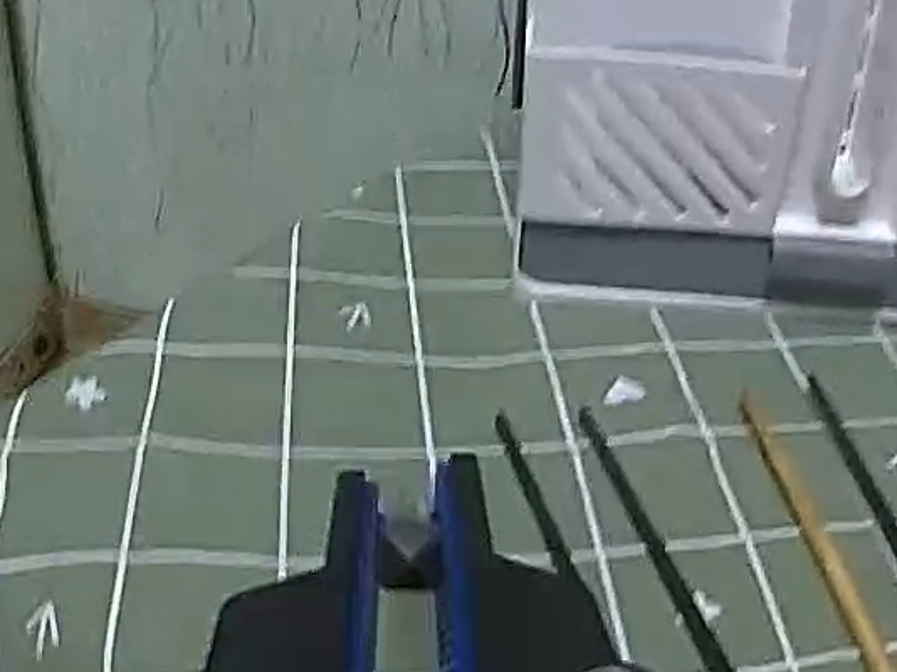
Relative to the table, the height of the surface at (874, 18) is 132 millimeters.
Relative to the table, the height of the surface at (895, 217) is 50 millimeters.
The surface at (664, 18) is 117 millimeters above the table.
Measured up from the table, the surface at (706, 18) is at 119 millimeters.
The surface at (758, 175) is 64 millimeters above the table.
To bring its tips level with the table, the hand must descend 142 millimeters.
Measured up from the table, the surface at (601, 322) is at 0 millimeters.
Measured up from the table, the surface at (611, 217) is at 41 millimeters.
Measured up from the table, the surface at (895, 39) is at 125 millimeters.
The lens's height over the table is 243 millimeters.
